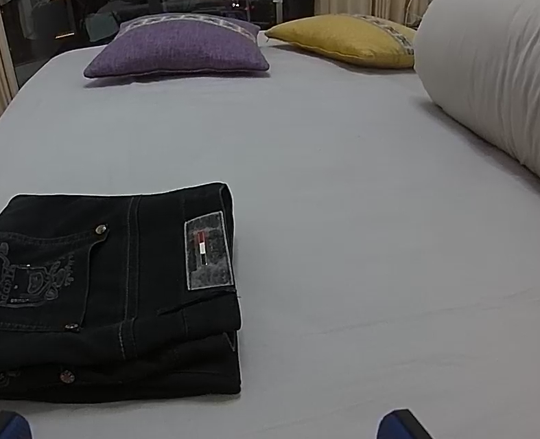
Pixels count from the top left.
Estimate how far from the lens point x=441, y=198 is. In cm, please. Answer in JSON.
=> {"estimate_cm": 49.7}
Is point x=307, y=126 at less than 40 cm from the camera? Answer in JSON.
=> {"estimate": false}
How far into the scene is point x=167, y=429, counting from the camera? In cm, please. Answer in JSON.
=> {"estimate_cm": 23.3}
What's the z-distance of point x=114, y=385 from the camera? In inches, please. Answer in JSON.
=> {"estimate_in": 9.6}
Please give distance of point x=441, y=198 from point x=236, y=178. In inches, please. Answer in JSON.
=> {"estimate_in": 9.9}
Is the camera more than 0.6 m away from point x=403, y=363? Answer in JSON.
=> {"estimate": false}
